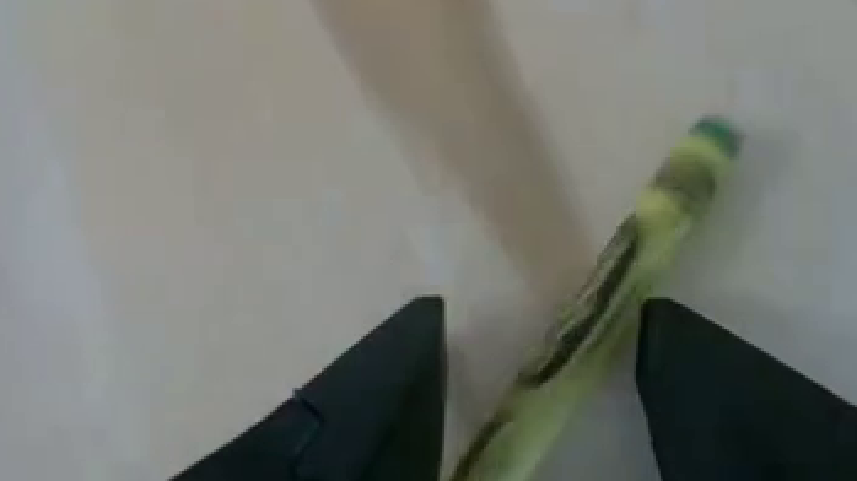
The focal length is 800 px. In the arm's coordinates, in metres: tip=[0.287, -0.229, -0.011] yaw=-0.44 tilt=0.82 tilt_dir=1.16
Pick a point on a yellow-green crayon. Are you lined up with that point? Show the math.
Yellow-green crayon: at (583, 325)
Going straight down, the gripper lands at: (558, 341)
Error right in the picture ~ 0.003 m
Error up in the picture ~ -0.001 m
Picture right, in the arm's axes = (cos(yaw), sin(yaw)) = (cos(-0.44), sin(-0.44)) = (0.905, -0.426)
Picture up, in the arm's axes = (-sin(yaw), cos(yaw)) = (0.426, 0.905)
Move = error right * picture right + error up * picture up = 0.003 * (0.905, -0.426) + (-0.001) * (0.426, 0.905) = (0.002, -0.002) m
New position = tip + move = (0.287, -0.229) + (0.002, -0.002) = (0.289, -0.231) m
Length of the move = sqrt(0.002**2 + (-0.002)**2) = 0.003 m
Lined up (within 0.02 m)? 0.003 < 0.02, so yes
